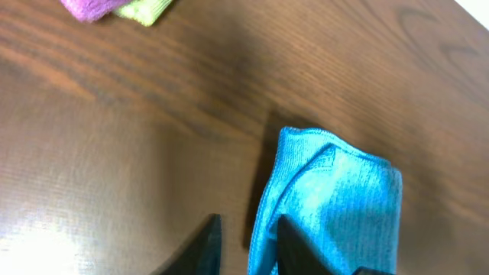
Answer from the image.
1. Could you estimate how far the blue cloth at 335,186 is from the fingertips of the gripper?
15.5 centimeters
2. Work out how far left or right the green cloth at 143,11 is from the claw.
left by 7.3 centimeters
3. Please report the distance between the lens and the green cloth at 143,11.
17.6 centimeters
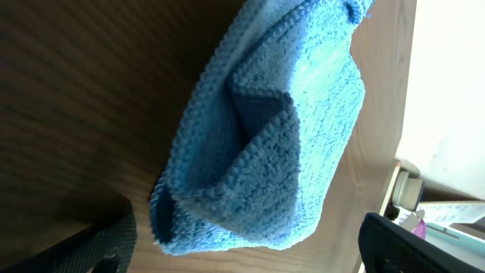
4. Could you estimate how far the blue cloth at 271,113 is from the fingertips of the gripper?
4.5 centimeters
